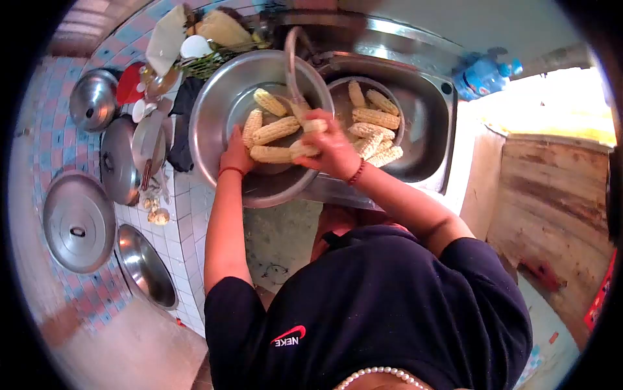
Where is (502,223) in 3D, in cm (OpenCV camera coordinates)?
(169.1, 24.8, 121.5)

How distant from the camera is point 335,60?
450mm

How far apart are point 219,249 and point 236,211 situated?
92mm

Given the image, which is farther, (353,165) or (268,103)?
(268,103)

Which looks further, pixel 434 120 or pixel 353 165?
pixel 434 120

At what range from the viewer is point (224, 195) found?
396mm

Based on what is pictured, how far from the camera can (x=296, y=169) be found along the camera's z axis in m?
0.649

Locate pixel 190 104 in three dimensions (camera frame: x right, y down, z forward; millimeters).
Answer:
(-402, -294, 497)

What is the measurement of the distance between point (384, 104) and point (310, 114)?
1.147ft

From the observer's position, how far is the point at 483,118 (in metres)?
1.011

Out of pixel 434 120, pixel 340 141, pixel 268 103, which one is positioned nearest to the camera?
pixel 340 141

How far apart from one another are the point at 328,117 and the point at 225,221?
0.906 feet

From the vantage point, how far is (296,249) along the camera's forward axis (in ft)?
4.746

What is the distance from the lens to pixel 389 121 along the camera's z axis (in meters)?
0.553

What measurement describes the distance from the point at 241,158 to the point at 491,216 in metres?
1.916

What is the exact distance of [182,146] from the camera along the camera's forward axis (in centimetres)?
56.3

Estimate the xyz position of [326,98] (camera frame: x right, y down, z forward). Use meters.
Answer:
(0.020, -0.208, 0.391)

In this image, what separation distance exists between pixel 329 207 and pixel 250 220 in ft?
2.296

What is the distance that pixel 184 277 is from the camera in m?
0.712

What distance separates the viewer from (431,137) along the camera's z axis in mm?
587

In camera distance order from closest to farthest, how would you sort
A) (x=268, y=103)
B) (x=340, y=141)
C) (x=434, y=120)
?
1. (x=340, y=141)
2. (x=268, y=103)
3. (x=434, y=120)

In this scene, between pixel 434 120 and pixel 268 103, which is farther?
pixel 434 120

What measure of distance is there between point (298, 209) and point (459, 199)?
1.099 meters
